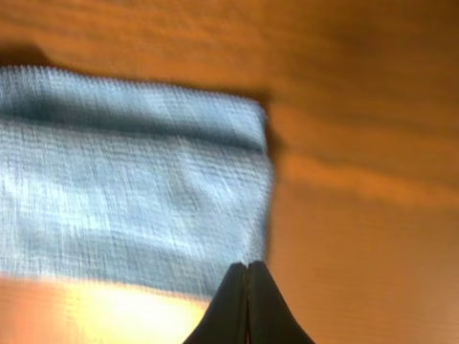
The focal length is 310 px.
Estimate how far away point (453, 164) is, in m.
0.180
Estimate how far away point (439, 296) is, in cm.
19.7
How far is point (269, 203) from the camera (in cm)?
18.5
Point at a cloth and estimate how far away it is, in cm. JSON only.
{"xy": [106, 171], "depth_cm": 17.0}
